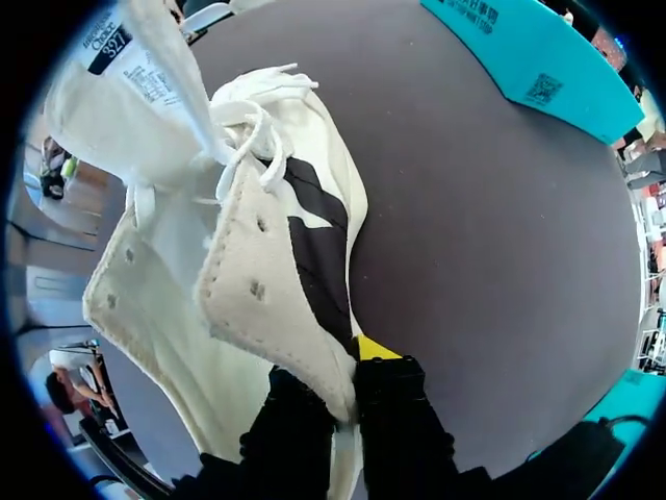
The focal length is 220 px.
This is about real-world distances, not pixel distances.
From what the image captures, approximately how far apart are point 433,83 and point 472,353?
0.243 m

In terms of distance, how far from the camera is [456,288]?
0.441 ft

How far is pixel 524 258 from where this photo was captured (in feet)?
0.428

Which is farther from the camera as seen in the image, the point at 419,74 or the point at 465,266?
the point at 419,74

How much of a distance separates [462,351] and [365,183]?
138mm

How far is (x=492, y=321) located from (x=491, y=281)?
0.029 m

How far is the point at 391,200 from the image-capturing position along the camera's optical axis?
5.73 inches

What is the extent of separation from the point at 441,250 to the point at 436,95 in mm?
151

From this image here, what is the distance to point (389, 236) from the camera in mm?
143

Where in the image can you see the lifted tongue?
[134,94]

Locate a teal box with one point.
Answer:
(531, 63)

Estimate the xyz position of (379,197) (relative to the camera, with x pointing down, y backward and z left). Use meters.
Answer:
(-0.041, -0.147, -0.022)

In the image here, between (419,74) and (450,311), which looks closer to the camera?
(450,311)

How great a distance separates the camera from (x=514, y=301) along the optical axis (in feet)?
0.420

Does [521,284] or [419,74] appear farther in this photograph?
[419,74]

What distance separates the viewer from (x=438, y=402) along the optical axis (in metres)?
0.125

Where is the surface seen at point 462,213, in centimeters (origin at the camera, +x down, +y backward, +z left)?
(-3.1, -14.0, -8.2)

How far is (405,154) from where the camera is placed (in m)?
0.149

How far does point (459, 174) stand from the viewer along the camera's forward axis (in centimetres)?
14.3
